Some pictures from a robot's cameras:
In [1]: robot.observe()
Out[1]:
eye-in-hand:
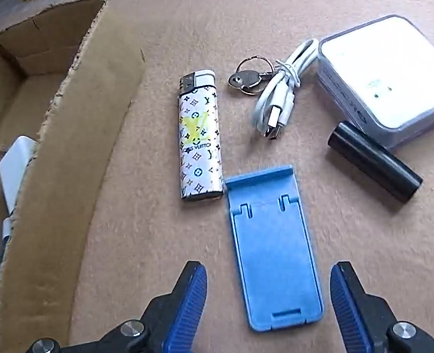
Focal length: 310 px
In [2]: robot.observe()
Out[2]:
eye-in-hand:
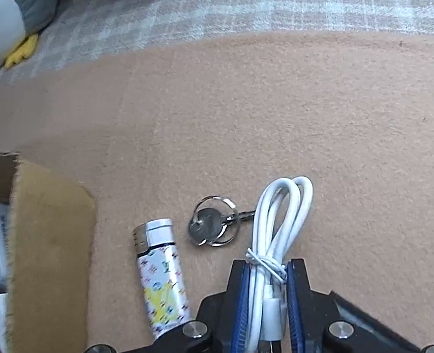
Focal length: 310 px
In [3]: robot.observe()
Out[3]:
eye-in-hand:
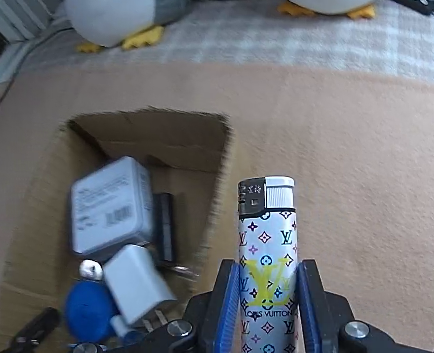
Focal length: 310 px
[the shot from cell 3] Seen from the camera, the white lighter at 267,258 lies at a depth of 10.9 cm.
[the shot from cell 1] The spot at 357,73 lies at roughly 14.5 cm from the camera.
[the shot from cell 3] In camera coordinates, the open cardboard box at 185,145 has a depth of 22.8 cm.
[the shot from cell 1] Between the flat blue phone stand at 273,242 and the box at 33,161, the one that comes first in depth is the box.
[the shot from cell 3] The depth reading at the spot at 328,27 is 28.1 cm.
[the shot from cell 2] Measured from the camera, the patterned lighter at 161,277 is 14.9 cm away.
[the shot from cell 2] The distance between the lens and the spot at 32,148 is 23.3 cm.
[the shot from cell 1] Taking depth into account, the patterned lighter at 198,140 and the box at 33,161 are 8.7 cm apart.
